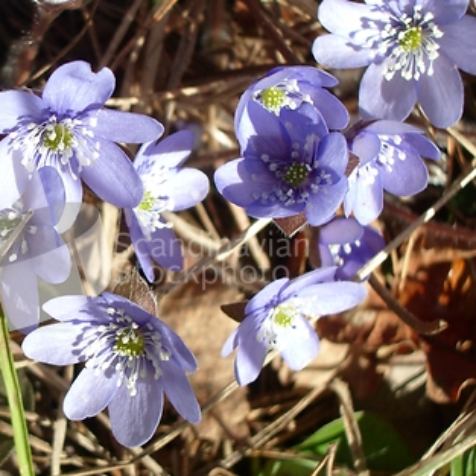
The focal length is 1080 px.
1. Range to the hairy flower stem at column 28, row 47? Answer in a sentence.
The distance between the lens and the hairy flower stem at column 28, row 47 is 17.8 centimetres.
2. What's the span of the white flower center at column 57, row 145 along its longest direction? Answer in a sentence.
The length of the white flower center at column 57, row 145 is about 1.3 centimetres.
